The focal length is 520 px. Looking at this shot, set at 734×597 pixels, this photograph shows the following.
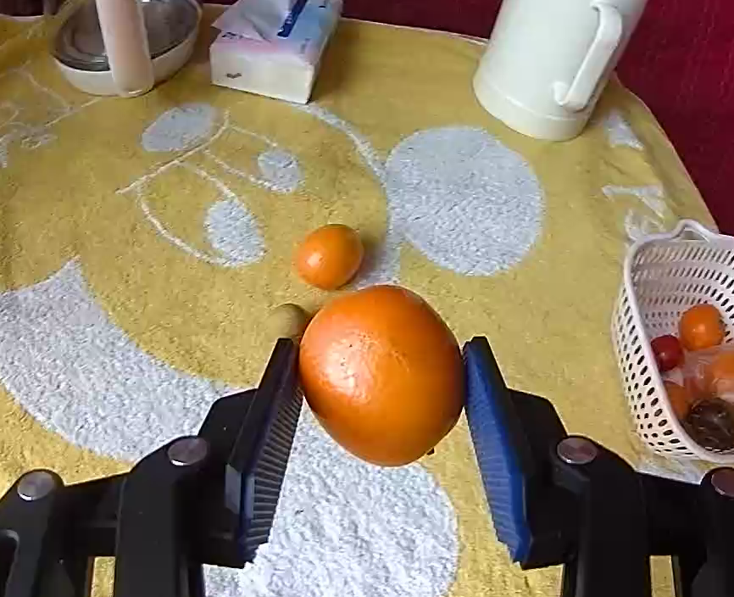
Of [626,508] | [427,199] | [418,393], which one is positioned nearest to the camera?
[626,508]

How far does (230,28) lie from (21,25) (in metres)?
0.24

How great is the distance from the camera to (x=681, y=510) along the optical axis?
69 mm

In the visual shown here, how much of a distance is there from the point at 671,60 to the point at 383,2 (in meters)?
0.59

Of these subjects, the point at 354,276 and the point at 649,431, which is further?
the point at 354,276

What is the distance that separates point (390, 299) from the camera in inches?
4.49

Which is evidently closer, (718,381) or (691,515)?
(691,515)

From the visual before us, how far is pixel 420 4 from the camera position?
81.4cm

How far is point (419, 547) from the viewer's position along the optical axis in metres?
0.26

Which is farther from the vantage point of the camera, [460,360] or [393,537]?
[393,537]

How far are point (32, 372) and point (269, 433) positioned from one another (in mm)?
260

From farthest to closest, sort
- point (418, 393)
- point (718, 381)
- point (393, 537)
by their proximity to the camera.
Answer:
point (718, 381), point (393, 537), point (418, 393)

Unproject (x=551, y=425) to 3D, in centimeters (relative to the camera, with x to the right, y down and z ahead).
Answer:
(3.3, 2.4, 9.0)

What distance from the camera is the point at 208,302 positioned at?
32.0cm

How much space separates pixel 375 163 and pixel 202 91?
0.558 feet

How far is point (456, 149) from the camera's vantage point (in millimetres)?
425

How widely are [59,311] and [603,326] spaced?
37.5 centimetres

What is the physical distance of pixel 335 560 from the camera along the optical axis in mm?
253

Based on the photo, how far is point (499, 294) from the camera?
357 mm

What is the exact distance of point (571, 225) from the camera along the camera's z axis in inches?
15.78

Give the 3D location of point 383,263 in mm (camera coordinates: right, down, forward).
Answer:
(11, -24, 357)

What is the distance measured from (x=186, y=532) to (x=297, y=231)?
302 mm

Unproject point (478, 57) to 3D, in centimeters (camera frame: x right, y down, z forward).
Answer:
(12.0, -25.5, 50.4)
